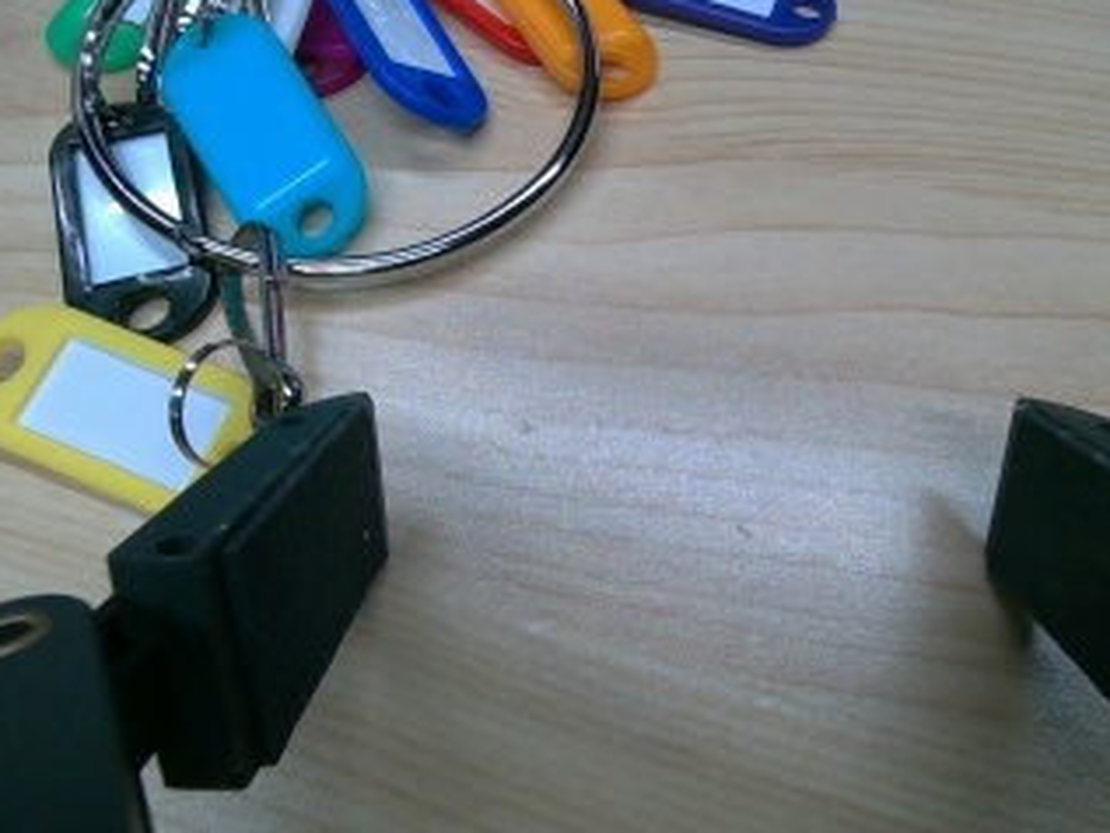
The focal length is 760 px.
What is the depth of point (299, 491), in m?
0.072
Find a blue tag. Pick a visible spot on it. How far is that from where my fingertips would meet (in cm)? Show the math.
Where the fingertips would meet: pixel (685, 471), depth: about 11.2 cm
Blue tag: pixel (278, 159), depth: about 12.0 cm
Forward = object depth - fingertip depth = 12.0 - 11.2 = 0.8 cm
Right of the fingertips: about -6.4 cm
Down from the fingertips: about -4.9 cm
Distance = sqrt(forward^2 + right^2 + down^2) = sqrt(0.8^2 + (-6.4)^2 + (-4.9)^2) = 8.1 cm
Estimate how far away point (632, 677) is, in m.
0.096
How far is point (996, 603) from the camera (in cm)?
10.1
